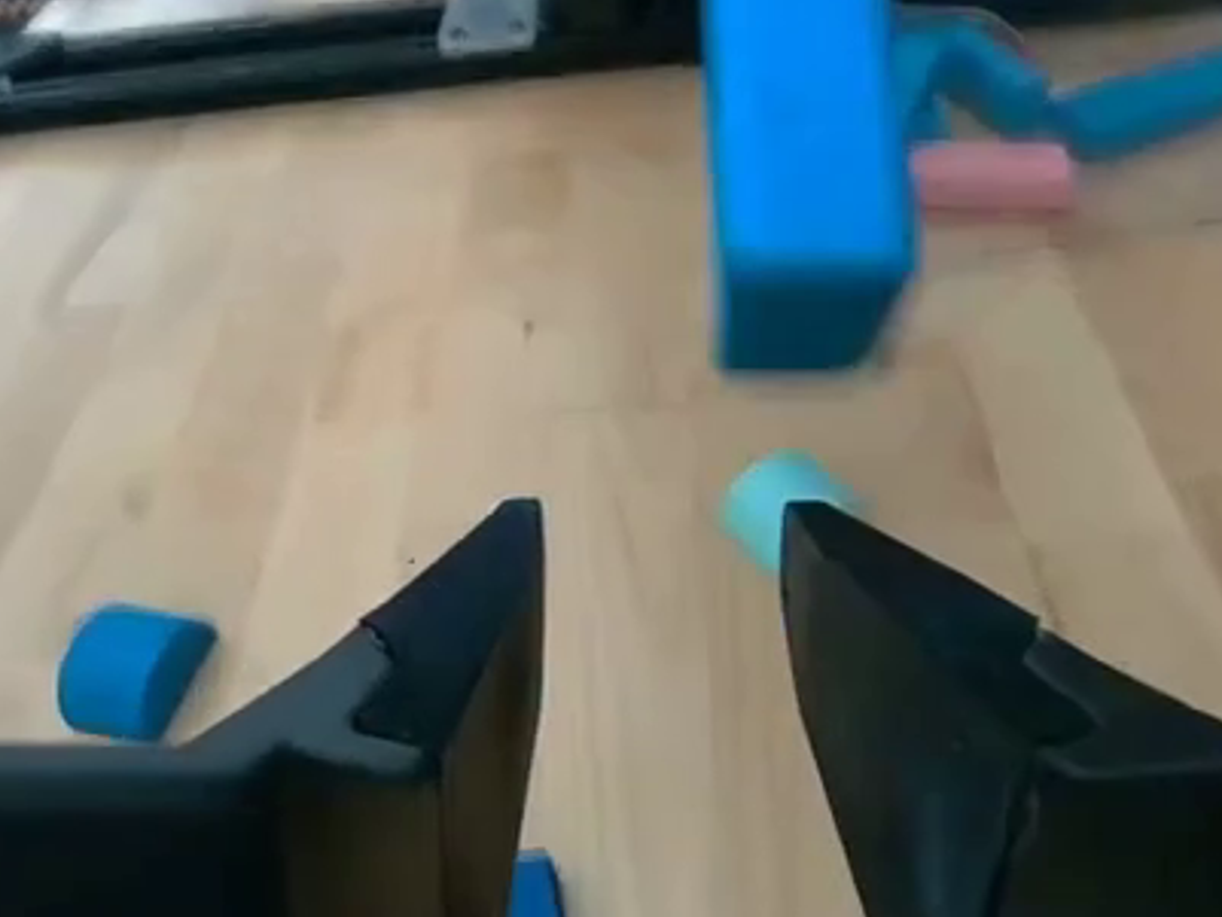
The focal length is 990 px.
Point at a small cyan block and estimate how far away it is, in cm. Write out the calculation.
Position in the image: (138, 650)
Edge pixels: (61, 658), (186, 685)
Apparent span = sqrt((186 - 61)^2 + (685 - 658)^2) = 128 px
Real span ≈ 3.5 cm
Depth = focal length * real span / apparent span = 990 * 3.5 / 128 = 27.1 cm
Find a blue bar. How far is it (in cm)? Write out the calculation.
Position in the image: (809, 141)
Edge pixels: (707, 104), (890, 95)
Apparent span = sqrt((890 - 707)^2 + (104 - 95)^2) = 183 px
Real span ≈ 1.5 cm
Depth = focal length * real span / apparent span = 990 * 1.5 / 183 = 8.1 cm
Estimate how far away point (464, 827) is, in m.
0.065
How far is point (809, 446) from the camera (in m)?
0.323
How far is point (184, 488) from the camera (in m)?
0.345
